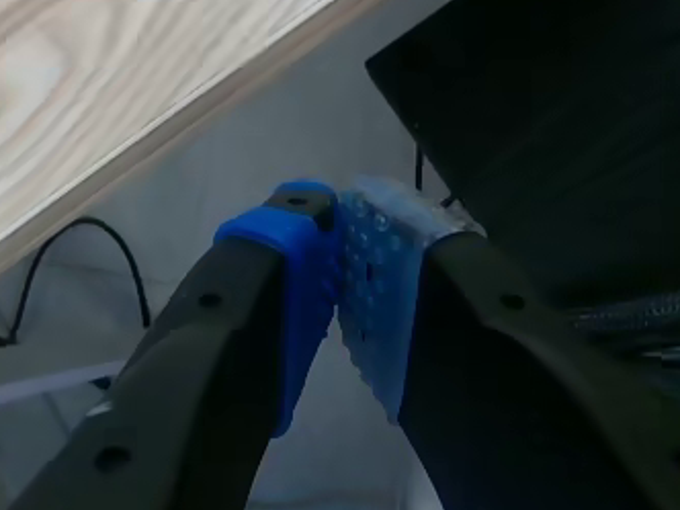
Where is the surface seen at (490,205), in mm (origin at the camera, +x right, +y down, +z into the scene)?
(67, -23, 370)

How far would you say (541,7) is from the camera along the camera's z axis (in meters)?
0.36

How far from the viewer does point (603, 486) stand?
0.231 feet

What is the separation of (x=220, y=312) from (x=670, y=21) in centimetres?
32.0

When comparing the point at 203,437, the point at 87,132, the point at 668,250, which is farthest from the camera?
the point at 668,250

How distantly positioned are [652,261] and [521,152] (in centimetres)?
7.1

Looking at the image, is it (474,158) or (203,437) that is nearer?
(203,437)

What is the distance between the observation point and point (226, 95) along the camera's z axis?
0.17 metres

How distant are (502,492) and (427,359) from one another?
0.78 inches

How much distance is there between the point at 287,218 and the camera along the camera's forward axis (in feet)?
0.36

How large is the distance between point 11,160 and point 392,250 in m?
0.10

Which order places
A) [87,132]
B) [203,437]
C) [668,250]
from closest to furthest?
1. [203,437]
2. [87,132]
3. [668,250]

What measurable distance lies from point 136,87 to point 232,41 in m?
0.02

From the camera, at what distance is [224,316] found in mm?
88

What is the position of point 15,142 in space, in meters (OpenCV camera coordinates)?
(-0.071, -0.025, 0.170)

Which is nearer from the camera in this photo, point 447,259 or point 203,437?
point 203,437

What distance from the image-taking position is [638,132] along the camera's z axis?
35.1cm

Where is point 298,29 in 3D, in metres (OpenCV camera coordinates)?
(-0.009, -0.046, 0.161)

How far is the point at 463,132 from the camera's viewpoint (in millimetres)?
373

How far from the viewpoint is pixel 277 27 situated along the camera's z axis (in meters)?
0.16

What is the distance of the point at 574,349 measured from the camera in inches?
3.23

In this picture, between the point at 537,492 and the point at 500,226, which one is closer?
the point at 537,492

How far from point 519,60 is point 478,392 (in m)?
0.30
